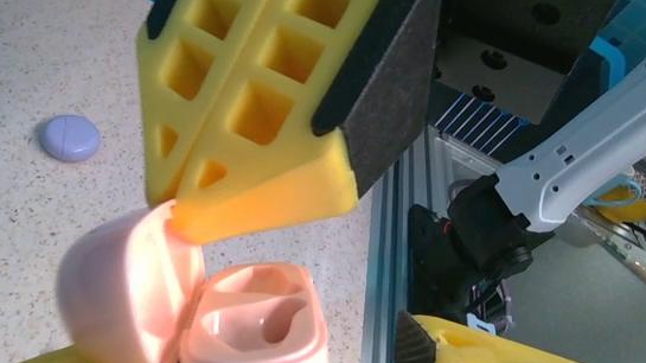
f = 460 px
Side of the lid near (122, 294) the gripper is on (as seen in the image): right
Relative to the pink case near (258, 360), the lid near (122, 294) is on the left in the image.
